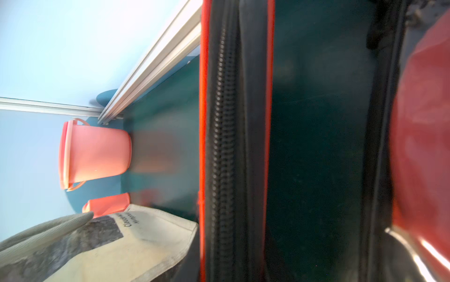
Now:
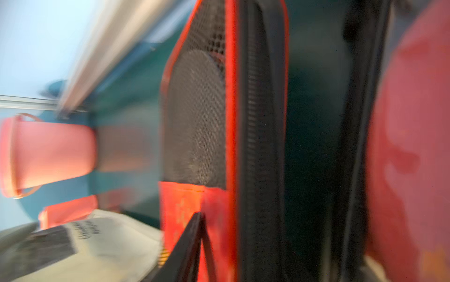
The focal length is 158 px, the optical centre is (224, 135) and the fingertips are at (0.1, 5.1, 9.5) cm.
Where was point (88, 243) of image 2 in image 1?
[131, 230]
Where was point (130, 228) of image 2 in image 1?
[164, 220]
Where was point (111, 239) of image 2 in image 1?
[149, 228]
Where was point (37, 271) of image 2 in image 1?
[95, 249]
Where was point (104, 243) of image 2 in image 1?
[144, 230]
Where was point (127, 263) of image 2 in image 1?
[165, 248]
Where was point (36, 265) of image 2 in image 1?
[94, 244]
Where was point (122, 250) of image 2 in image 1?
[159, 237]
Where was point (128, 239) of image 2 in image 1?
[163, 229]
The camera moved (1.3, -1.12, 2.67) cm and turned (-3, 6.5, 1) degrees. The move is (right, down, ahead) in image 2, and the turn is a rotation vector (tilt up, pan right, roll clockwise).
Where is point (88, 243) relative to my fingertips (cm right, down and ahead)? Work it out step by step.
Match in image 1: (131, 230)
Lens distortion: small
Without the rotation = (131, 230) rotated by (3, -6.5, -1) degrees = (110, 228)
Shift in x = 110 - 88 = 22 px
Pixels from centre = 110 - 224 = -114 px
Depth = (focal length · move right - pixels from centre · move ahead) / shift = (158 · 1.3 - (-114) · 2.67) / 22 = (205.4 - (-304.38)) / 22 = 509.78 / 22 = 23.2 cm
Right of the camera ≈ -20.1 cm
Down from the camera ≈ 15.0 cm
Offset = (right, down, depth) - fingertips = (-20.1, 15.0, 23.2) - (0.1, 5.1, 9.5) = (-20.2, 9.9, 13.7) cm
Between the fingers? no
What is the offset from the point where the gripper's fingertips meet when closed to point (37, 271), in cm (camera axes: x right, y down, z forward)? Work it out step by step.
Match in image 1: (95, 249)
Lens distortion: small
Without the rotation = (95, 249) rotated by (3, -6.5, -1) degrees = (70, 250)
Shift in x = 70 - 37 = 33 px
Pixels from centre = 70 - 224 = -154 px
Depth = (focal length · move right - pixels from centre · move ahead) / shift = (158 · 1.3 - (-154) · 2.67) / 33 = (205.4 - (-411.18)) / 33 = 616.58 / 33 = 18.7 cm
Right of the camera ≈ -22.1 cm
Down from the camera ≈ 15.1 cm
Offset = (right, down, depth) - fingertips = (-22.1, 15.1, 18.7) - (0.1, 5.1, 9.5) = (-22.2, 10.0, 9.2) cm
Between the fingers? no
